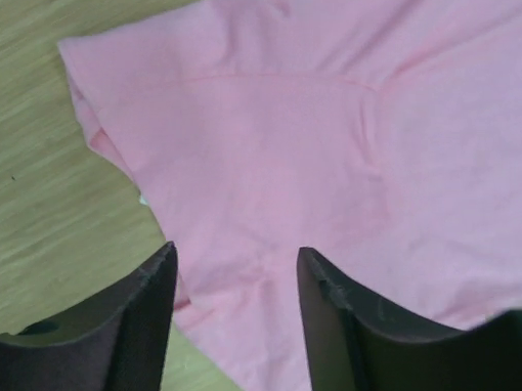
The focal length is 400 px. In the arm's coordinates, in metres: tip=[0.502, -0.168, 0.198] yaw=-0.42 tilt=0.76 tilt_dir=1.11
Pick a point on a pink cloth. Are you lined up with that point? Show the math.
Pink cloth: at (330, 148)
Where the gripper would land if lowered vertically: (233, 199)
Offset right in the picture: about 0.078 m
Offset up in the picture: about 0.040 m
Picture right, in the arm's axes = (cos(yaw), sin(yaw)) = (cos(-0.42), sin(-0.42)) = (0.913, -0.408)
Picture up, in the arm's axes = (-sin(yaw), cos(yaw)) = (0.408, 0.913)
Move = offset right * picture right + offset up * picture up = 0.078 * (0.913, -0.408) + 0.040 * (0.408, 0.913) = (0.088, 0.005) m
Target = tip + move = (0.502, -0.168) + (0.088, 0.005) = (0.590, -0.163) m
Distance to move = sqrt(0.088^2 + 0.005^2) = 0.088 m
Lined up (within 0.02 m)? 0.088 >= 0.02, so no
